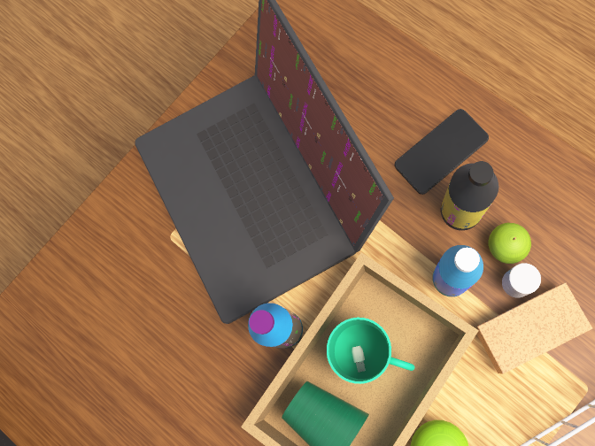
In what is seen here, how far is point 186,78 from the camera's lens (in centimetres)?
184.2

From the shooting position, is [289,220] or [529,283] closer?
[529,283]

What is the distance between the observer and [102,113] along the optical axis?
1.853m

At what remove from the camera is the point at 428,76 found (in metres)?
0.999

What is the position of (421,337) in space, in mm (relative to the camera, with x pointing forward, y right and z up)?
(902, 189, -176)

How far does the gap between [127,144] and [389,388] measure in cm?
123.0

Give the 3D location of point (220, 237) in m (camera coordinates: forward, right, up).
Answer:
(0.973, -0.125, -0.024)

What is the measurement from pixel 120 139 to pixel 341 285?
1.180 metres

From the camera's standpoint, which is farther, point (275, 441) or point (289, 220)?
point (289, 220)

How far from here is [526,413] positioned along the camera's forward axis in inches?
33.82

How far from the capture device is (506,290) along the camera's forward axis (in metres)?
0.893

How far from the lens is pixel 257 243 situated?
0.961 metres

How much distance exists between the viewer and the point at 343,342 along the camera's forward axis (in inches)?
35.93

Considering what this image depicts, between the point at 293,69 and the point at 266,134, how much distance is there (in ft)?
0.581

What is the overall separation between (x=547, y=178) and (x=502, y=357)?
0.300 metres

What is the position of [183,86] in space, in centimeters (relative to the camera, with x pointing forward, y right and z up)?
(183.7, -34.6, 41.7)

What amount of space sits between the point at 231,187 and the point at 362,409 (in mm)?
409

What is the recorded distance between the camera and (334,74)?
1024mm

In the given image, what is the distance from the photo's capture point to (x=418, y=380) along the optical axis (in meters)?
0.888

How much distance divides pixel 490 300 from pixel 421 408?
0.208 meters
